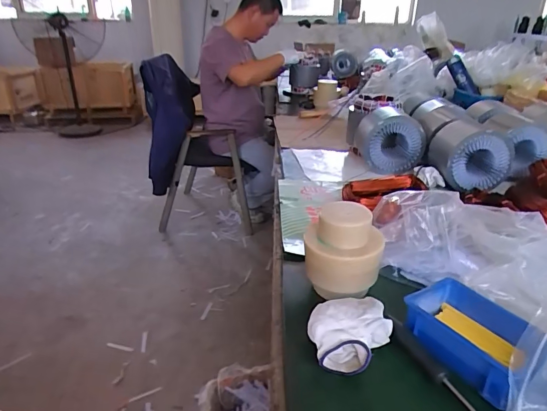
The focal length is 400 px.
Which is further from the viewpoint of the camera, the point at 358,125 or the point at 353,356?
the point at 358,125

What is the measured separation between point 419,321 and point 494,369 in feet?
0.32

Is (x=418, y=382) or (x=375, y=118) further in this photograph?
(x=375, y=118)

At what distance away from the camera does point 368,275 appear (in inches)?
21.83

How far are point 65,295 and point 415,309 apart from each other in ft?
6.27

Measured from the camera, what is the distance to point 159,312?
5.822 ft

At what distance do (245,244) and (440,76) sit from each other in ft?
4.67

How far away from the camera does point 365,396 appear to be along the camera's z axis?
454 millimetres

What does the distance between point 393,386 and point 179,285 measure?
158.9 cm

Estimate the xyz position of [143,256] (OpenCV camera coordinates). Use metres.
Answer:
(-0.744, 0.293, 2.274)

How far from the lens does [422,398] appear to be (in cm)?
44.2

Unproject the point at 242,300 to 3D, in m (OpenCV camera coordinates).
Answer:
(-0.143, 0.442, 1.858)

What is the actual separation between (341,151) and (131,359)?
112.1 cm

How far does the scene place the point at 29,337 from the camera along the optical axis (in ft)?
5.96

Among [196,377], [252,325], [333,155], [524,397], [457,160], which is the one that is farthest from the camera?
[252,325]

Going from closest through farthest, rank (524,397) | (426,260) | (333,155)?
1. (524,397)
2. (426,260)
3. (333,155)

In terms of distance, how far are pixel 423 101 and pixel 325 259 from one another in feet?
3.38

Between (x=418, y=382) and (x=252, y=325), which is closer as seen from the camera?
(x=418, y=382)

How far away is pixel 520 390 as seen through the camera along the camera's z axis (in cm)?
39.5

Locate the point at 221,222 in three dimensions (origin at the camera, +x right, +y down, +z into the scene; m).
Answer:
(-0.341, 0.110, 2.624)

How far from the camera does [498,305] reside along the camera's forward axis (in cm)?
52.3

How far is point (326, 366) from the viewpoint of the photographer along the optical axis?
46.7 centimetres

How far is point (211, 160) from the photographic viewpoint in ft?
7.50
